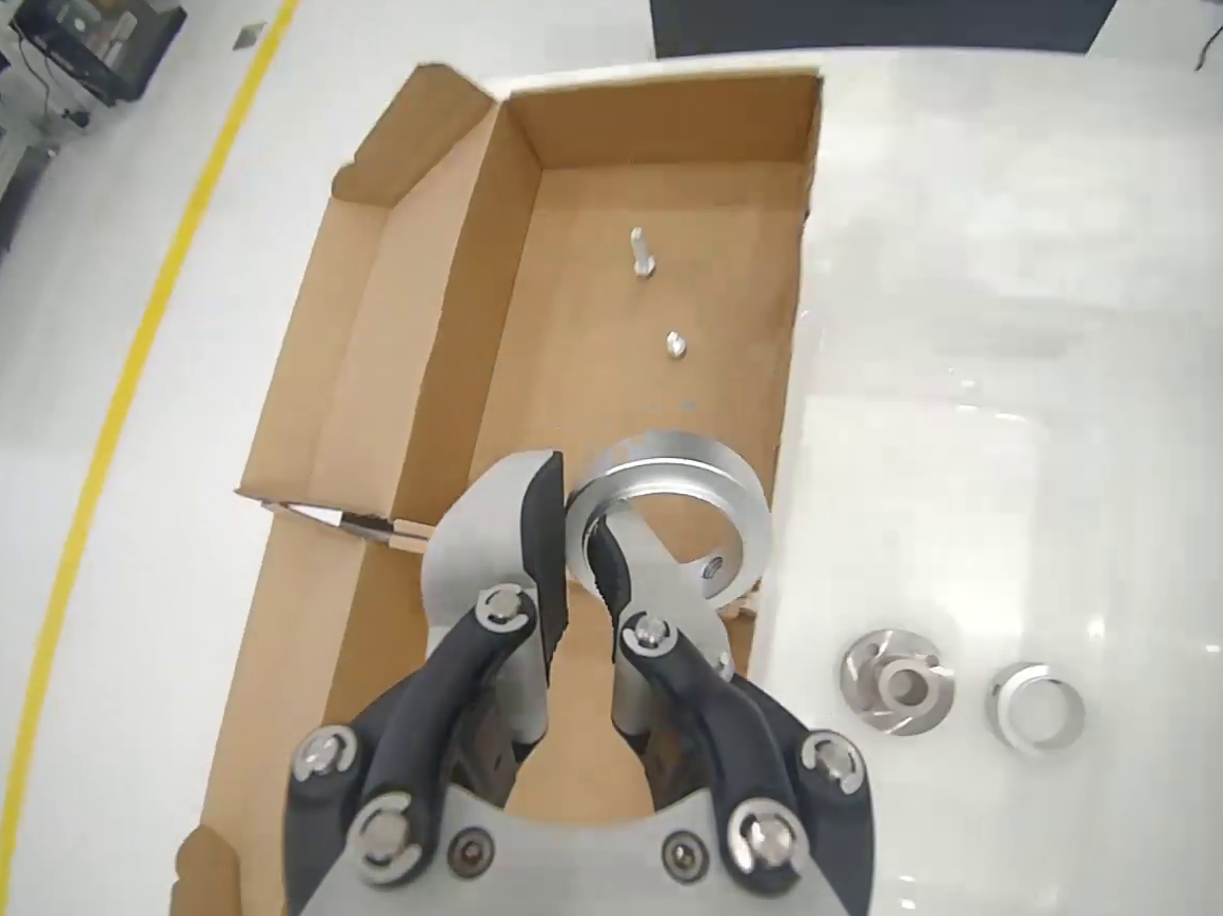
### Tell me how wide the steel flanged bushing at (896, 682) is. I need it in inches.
2.2 in

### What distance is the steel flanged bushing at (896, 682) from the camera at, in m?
0.259 m

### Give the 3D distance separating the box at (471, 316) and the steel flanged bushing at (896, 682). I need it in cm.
34.5 cm

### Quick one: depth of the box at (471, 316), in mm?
354 mm

